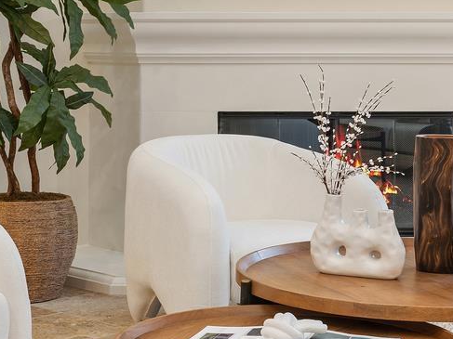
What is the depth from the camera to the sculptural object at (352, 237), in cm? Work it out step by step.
Opposite edges: (310, 247), (404, 247)
True span across the line of sight ≈ 27.1 cm
Apparent span = 404 − 310 = 94 px
Focal length ≈ 1210 px
Depth = focal length × true span / apparent span = 1210 × 27.1 / 94 = 348.8 cm
